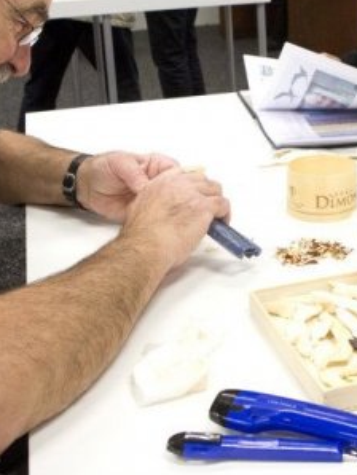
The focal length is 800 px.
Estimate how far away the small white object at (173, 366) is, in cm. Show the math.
Edges: (131, 377), (216, 345)
True size ≈ 8.3 cm
Size in pixels = √((216 − 131)² + (377 − 345)²) = 91 px
Distance = focal length × true size ÷ size in pixels = 800 × 8.3 ÷ 91 = 73.0 cm
